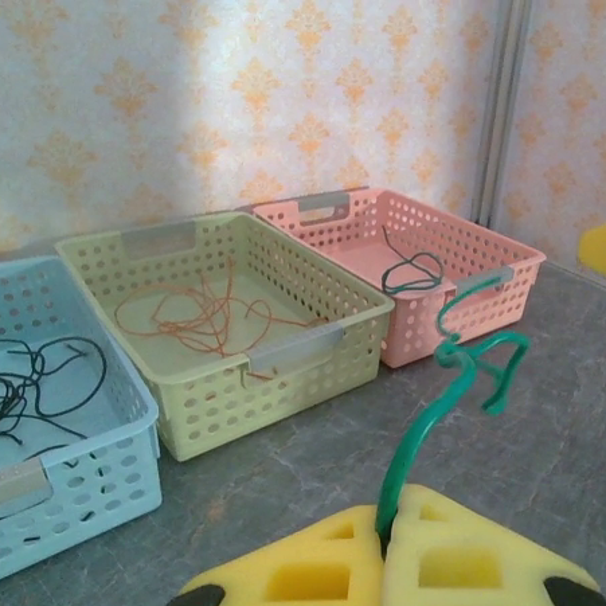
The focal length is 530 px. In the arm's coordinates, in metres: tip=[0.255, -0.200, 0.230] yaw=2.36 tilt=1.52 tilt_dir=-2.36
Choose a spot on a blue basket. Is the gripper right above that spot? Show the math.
Blue basket: at (58, 497)
Where the gripper would land: below the picture
Offset right in the picture: about -0.175 m
Offset up in the picture: about 0.145 m
Picture right, in the arm's axes = (cos(yaw), sin(yaw)) = (cos(2.36), sin(2.36)) = (-0.710, 0.704)
Picture up, in the arm's axes = (-sin(yaw), cos(yaw)) = (-0.704, -0.710)
Move = offset right * picture right + offset up * picture up = -0.175 * (-0.710, 0.704) + 0.145 * (-0.704, -0.710) = (0.022, -0.226) m
Goal = tip + move = (0.255, -0.200) + (0.022, -0.226) = (0.277, -0.426) m
Distance to move = sqrt(0.022^2 + (-0.226)^2) = 0.227 m
Lined up (within 0.02 m)? 0.227 >= 0.02, so no
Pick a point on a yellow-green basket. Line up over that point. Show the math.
Yellow-green basket: at (214, 399)
Where the gripper would land: below the picture
Offset right in the picture: about -0.112 m
Offset up in the picture: about 0.237 m
Picture right, in the arm's axes = (cos(yaw), sin(yaw)) = (cos(2.36), sin(2.36)) = (-0.710, 0.704)
Picture up, in the arm's axes = (-sin(yaw), cos(yaw)) = (-0.704, -0.710)
Move = offset right * picture right + offset up * picture up = -0.112 * (-0.710, 0.704) + 0.237 * (-0.704, -0.710) = (-0.087, -0.247) m
Goal = tip + move = (0.255, -0.200) + (-0.087, -0.247) = (0.168, -0.447) m
Distance to move = sqrt((-0.087)^2 + (-0.247)^2) = 0.262 m
Lined up before the move (within 0.02 m)? 0.262 >= 0.02, so no
